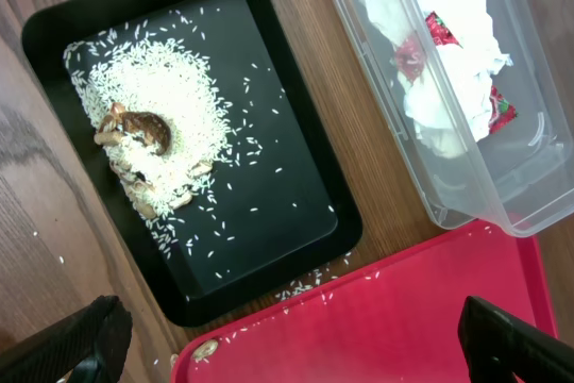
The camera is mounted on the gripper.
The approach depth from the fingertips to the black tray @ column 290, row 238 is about 0.214 m.
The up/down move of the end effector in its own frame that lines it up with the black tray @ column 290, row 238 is 0.118 m down.
